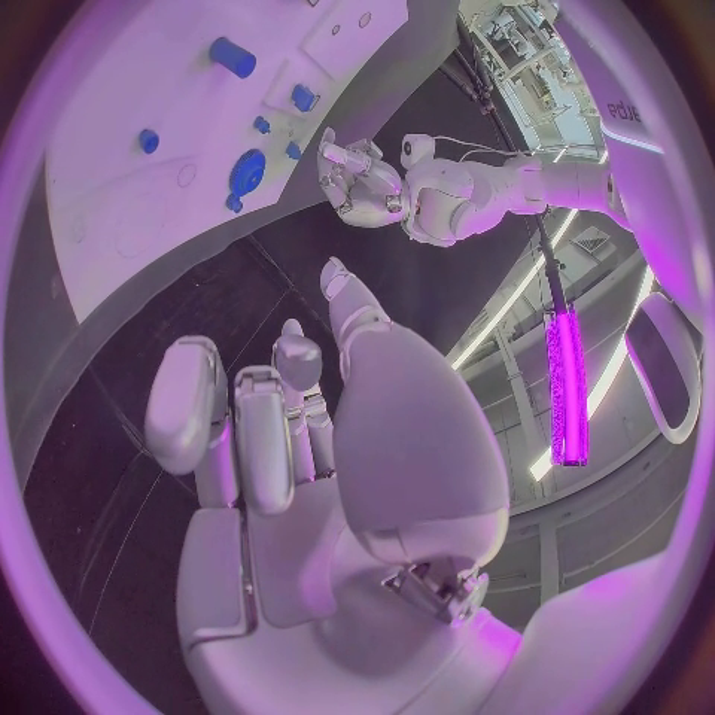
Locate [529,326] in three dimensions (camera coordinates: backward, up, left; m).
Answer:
(-2.372, 0.374, -2.763)

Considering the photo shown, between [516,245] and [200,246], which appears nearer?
[200,246]

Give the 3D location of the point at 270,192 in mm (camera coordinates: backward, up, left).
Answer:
(-332, 263, 161)

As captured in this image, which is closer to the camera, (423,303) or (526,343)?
(423,303)

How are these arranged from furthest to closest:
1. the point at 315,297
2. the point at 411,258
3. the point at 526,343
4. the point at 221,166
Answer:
the point at 526,343 → the point at 411,258 → the point at 315,297 → the point at 221,166

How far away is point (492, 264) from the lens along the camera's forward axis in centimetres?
109.6

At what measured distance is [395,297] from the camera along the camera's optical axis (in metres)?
1.164

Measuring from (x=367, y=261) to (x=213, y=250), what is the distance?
892mm

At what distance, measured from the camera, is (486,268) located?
110.6 cm

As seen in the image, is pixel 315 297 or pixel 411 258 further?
pixel 411 258

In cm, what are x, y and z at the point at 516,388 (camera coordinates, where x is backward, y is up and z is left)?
(-200.0, -31.0, -206.0)

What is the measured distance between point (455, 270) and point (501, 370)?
84.45 inches

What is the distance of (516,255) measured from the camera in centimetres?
105.8

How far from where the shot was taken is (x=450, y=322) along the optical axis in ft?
4.059

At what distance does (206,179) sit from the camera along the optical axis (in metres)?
0.167

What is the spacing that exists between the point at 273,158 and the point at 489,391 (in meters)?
3.201

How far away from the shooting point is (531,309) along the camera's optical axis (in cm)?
234.7

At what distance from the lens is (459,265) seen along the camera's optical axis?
1.096 meters

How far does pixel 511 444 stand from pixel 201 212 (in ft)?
11.136

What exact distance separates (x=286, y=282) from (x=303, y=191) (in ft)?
1.310

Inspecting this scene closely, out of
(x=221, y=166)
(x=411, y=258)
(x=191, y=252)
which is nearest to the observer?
(x=221, y=166)

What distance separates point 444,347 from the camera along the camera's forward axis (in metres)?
1.301

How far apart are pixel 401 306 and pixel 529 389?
251.0 centimetres
